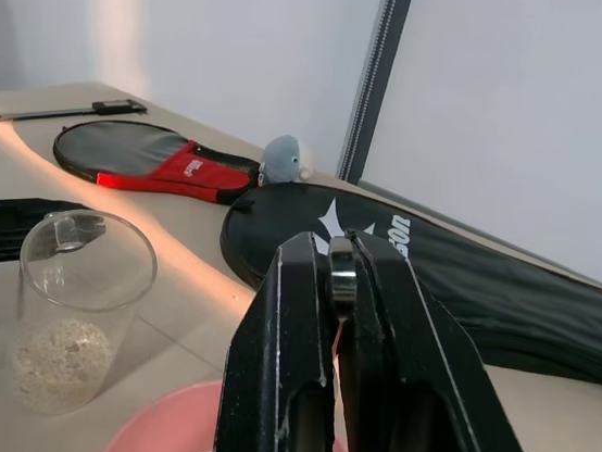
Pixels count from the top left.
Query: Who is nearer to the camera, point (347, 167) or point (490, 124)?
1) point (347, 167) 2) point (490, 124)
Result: 2
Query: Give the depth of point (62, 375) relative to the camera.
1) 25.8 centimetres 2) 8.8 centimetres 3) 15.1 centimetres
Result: 1
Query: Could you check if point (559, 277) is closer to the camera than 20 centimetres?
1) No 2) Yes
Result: 1
